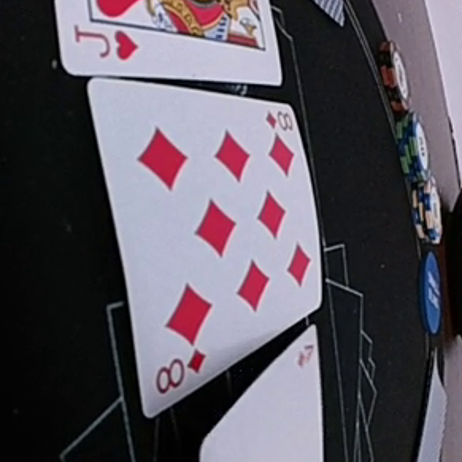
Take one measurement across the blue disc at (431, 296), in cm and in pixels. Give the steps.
True size: about 4.9 cm
Endpoints: (431, 251), (431, 334)
Apparent size = 334 - 251 = 83 px
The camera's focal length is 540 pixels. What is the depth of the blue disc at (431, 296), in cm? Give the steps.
Distance from the camera = focal length * true size / apparent size = 540 * 4.9 / 83 = 31.9 cm
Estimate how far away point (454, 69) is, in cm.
50.7
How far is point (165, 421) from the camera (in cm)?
9.9
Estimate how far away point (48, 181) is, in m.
0.080
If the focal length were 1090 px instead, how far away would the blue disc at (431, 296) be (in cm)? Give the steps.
Distance from the camera = focal length * true size / apparent size = 1090 * 4.9 / 83 = 64.3 cm
